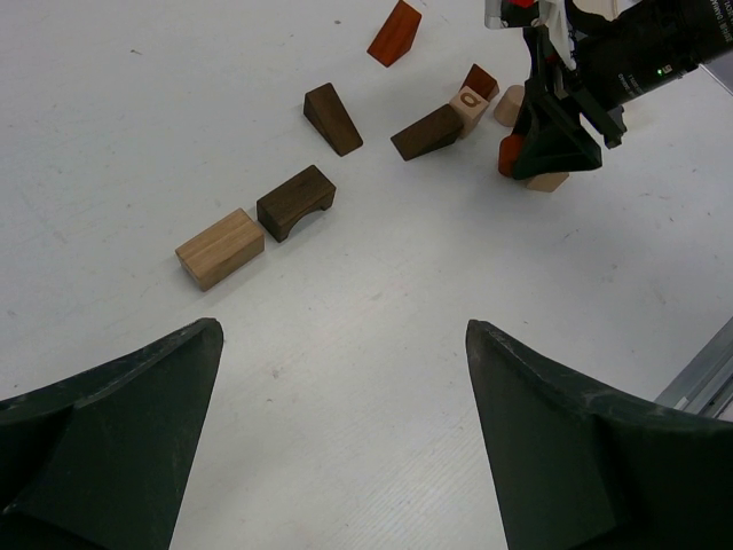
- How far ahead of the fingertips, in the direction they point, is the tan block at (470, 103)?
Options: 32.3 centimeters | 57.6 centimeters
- 32.3 centimeters
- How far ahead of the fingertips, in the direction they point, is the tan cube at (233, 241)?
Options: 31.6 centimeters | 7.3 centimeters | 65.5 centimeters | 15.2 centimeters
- 15.2 centimeters
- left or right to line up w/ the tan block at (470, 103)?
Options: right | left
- right
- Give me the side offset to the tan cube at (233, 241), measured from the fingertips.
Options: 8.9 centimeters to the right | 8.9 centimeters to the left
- 8.9 centimeters to the left
